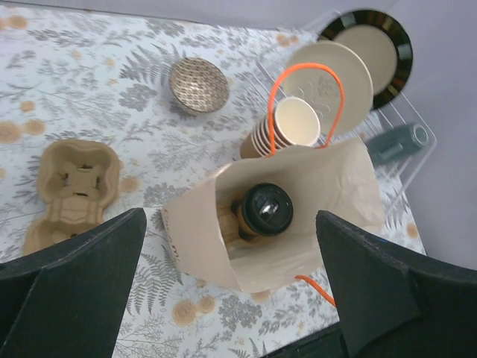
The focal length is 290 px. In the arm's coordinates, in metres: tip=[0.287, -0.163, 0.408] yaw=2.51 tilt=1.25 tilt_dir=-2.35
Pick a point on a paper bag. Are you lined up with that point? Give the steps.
Paper bag: pixel (332, 178)
Going straight down, the gripper lands at: (136, 263)
Gap right in the image: about 0.225 m
Gap up in the image: about 0.110 m
Image right, in the arm's axes = (cos(yaw), sin(yaw)) = (cos(2.51), sin(2.51)) = (-0.807, 0.590)
Image up, in the arm's axes = (-sin(yaw), cos(yaw)) = (-0.590, -0.807)
Move = gap right * image right + gap up * image up = 0.225 * (-0.807, 0.590) + 0.110 * (-0.590, -0.807) = (-0.246, 0.044) m
Target = tip + move = (0.287, -0.163) + (-0.246, 0.044) = (0.041, -0.119) m
Length of the move = sqrt((-0.246)^2 + 0.044^2) = 0.250 m
Lined up (within 0.02 m)? 0.250 >= 0.02, so no
